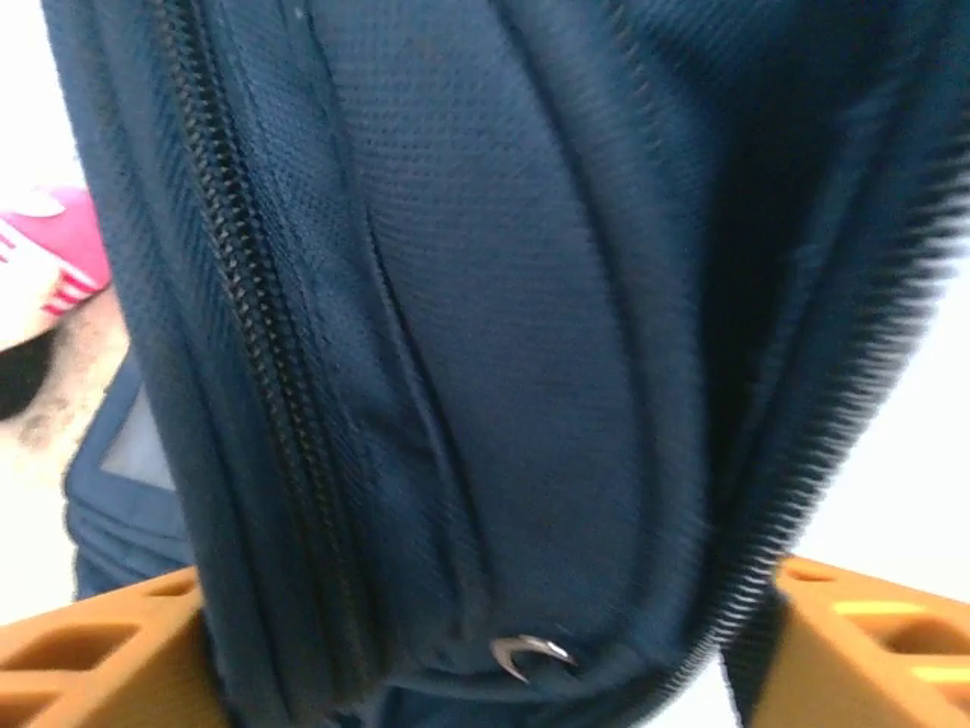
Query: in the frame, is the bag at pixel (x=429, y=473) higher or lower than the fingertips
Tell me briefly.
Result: In the frame, the bag at pixel (x=429, y=473) appears higher than the fingertips.
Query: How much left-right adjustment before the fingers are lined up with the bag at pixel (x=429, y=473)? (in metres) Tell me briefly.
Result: I'd say 0.007 m left.
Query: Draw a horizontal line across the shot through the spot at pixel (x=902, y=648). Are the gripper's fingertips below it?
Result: No.
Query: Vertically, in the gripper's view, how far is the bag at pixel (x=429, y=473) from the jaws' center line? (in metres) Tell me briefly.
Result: Moving 0.024 m up aligns it.
